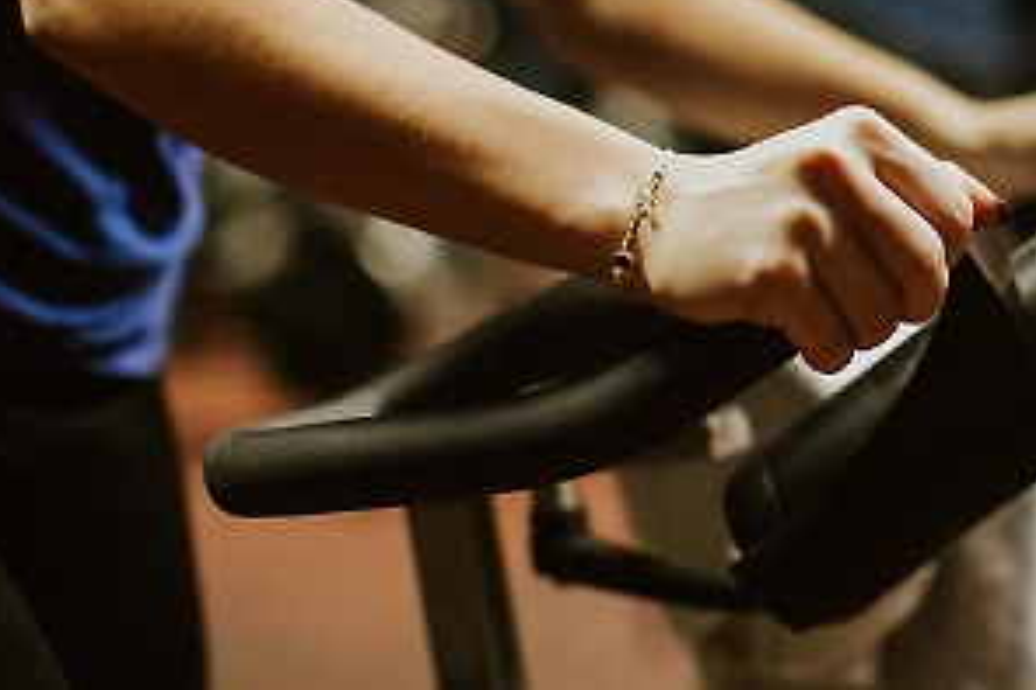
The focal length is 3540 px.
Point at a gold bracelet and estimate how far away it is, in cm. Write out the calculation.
Position in the image: (638, 225)
Edges: (617, 285), (666, 152)
Span in pixels = √((666 - 617)² + (285 - 152)²) = 142 px
Real span ≈ 4.9 cm
Distance from the camera = focal length × real span / span in pixels = 3540 × 4.9 / 142 = 122.2 cm
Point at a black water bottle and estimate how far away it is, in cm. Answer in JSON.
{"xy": [964, 415], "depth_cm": 133.8}
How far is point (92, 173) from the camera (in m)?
1.486
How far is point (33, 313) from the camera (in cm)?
147.9
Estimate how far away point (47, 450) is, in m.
1.506
